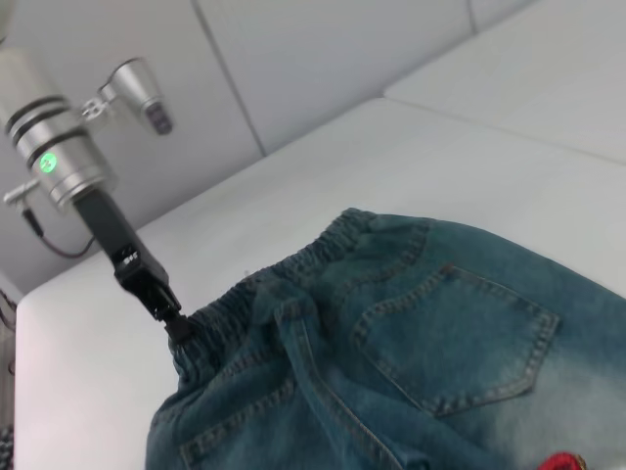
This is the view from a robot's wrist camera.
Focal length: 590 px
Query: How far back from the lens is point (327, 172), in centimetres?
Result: 74.5 centimetres
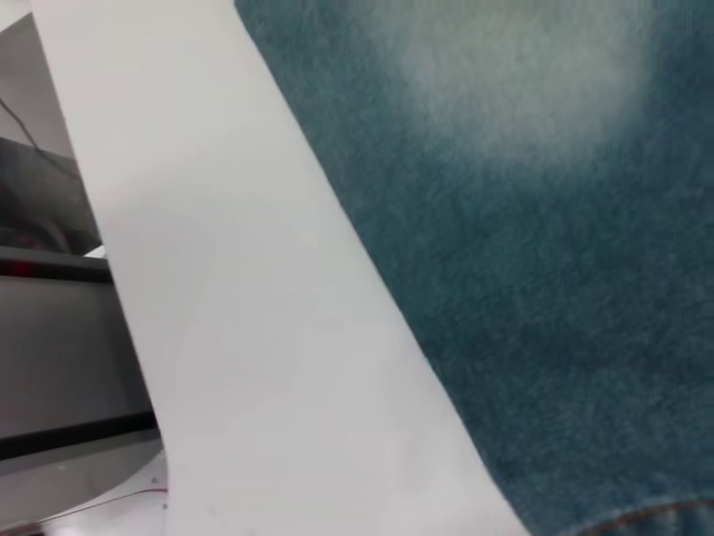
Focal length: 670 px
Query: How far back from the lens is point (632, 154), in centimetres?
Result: 19.5 centimetres
